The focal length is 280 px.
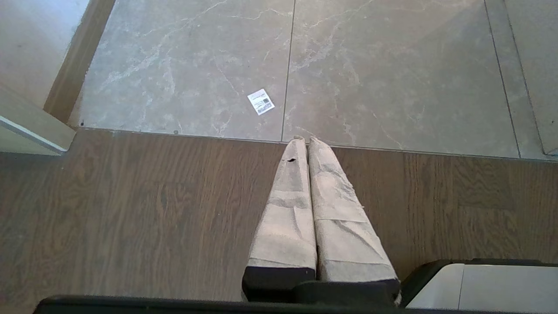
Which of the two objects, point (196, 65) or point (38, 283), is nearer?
point (38, 283)

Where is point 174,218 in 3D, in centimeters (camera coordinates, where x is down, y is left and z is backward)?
(13.3, 24.9, -67.7)

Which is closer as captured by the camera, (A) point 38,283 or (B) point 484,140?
(A) point 38,283

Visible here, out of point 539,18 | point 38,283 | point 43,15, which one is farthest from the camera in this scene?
point 539,18

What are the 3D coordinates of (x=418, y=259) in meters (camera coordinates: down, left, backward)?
(0.219, -0.316, -0.636)

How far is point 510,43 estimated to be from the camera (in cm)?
83.7

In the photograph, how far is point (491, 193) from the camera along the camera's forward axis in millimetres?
683

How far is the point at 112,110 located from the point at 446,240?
3.019 ft

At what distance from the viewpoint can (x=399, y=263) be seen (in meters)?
0.632

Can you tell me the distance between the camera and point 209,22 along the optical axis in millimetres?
900

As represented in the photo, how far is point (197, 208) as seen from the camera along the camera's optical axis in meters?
0.684

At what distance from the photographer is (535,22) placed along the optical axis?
76.5 centimetres

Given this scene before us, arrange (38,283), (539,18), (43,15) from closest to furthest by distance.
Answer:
(38,283) → (43,15) → (539,18)

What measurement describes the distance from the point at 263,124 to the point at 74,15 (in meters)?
0.618

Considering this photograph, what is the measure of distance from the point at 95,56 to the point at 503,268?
109.5 centimetres

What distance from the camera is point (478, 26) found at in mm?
865

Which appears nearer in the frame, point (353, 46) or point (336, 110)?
point (336, 110)

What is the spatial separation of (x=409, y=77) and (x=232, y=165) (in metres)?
0.562

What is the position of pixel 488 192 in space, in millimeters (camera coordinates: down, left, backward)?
(72, -513, -685)

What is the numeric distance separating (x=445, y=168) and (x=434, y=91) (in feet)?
0.750

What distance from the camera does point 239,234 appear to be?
0.662 m

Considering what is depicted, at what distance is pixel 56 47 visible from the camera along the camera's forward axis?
0.738m

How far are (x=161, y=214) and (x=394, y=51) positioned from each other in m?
0.794
